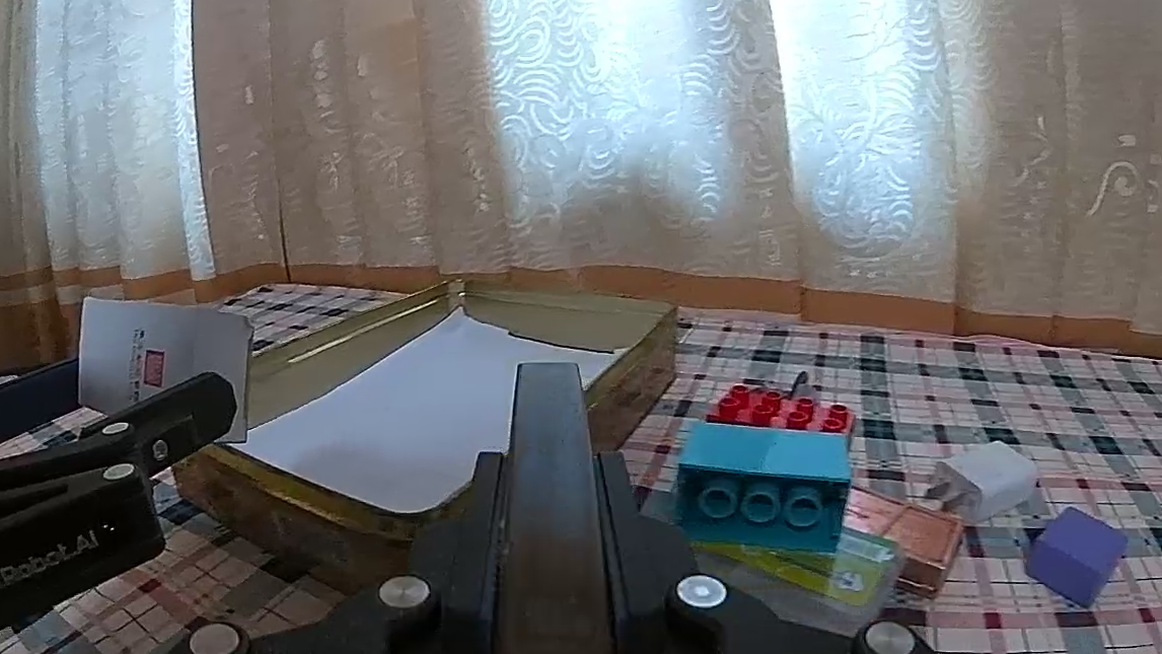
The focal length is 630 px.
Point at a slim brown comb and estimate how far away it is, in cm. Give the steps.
Pixel: (550, 524)
Edges: (500, 553), (605, 558)
Size in the image = √((605 − 500)² + (558 − 553)²) = 105 px
Physical size ≈ 1.6 cm
Depth = focal length × physical size ÷ size in the image = 630 × 1.6 ÷ 105 = 9.6 cm
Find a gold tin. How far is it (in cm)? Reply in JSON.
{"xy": [638, 368], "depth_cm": 34.7}
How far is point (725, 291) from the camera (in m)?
0.547
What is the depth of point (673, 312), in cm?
40.8
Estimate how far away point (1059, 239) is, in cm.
39.9
